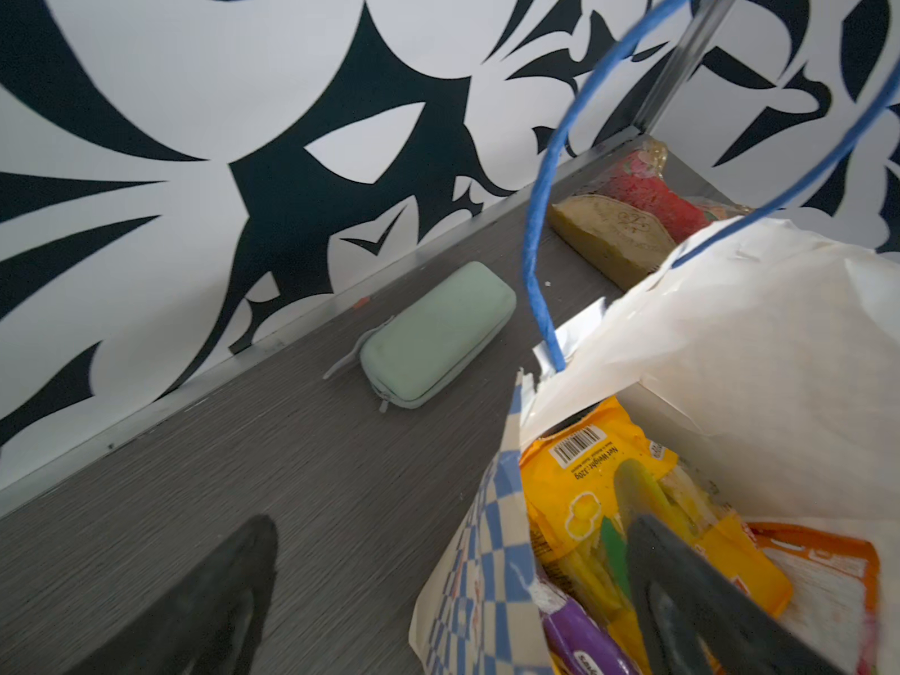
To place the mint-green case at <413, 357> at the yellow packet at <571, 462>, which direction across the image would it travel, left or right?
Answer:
right
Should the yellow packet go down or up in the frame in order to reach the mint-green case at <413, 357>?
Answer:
up
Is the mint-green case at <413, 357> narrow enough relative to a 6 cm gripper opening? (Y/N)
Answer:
N
